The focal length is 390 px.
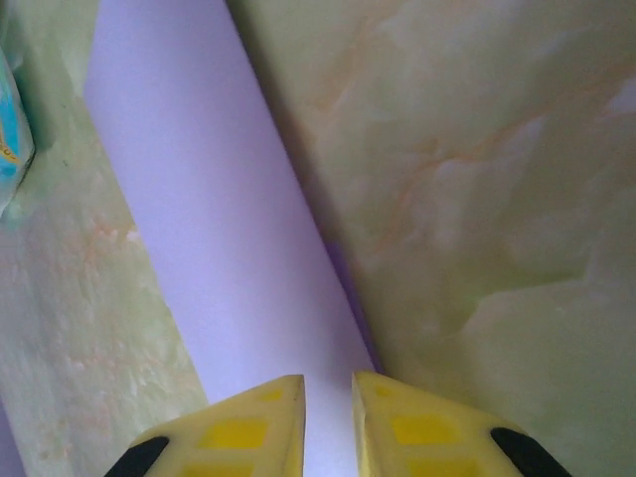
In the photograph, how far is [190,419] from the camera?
6.9 cm

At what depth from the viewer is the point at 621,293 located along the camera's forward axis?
2.55 inches

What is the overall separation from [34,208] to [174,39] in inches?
8.02

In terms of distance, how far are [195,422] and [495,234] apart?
0.07 meters

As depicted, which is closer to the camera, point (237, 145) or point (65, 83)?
point (237, 145)

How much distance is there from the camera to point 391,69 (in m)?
0.08

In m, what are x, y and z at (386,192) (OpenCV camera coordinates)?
(0.015, -0.011, 0.088)

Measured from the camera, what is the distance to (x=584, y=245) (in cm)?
6.6

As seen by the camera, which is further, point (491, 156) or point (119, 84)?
point (119, 84)

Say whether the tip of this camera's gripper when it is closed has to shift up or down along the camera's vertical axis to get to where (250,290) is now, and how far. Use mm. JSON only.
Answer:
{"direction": "up", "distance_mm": 20}

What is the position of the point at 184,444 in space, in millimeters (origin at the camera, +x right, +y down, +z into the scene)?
(-22, 33, 62)

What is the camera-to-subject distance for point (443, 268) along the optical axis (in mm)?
84

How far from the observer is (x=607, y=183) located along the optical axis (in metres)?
0.06

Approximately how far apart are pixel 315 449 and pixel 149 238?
10.4 cm

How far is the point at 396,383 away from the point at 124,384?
0.19m

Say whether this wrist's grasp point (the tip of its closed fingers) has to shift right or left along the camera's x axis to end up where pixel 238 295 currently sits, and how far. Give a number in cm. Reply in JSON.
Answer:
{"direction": "left", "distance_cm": 2.9}

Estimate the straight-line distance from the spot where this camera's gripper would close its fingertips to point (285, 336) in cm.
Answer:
2.8

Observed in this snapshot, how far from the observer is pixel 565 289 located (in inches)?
2.75

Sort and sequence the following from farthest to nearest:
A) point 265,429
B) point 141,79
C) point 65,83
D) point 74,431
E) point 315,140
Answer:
point 74,431
point 65,83
point 141,79
point 315,140
point 265,429

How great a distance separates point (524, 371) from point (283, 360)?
69 millimetres

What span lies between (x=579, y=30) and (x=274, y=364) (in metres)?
0.11

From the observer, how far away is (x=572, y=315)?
0.229 feet

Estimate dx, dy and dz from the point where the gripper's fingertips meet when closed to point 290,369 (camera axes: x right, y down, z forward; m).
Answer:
(-0.011, 0.004, 0.026)

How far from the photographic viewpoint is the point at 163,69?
12.3cm

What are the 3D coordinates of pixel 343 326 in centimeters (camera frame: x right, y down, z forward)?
(0.6, 2.3, 10.3)

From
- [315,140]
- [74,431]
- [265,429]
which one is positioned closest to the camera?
[265,429]
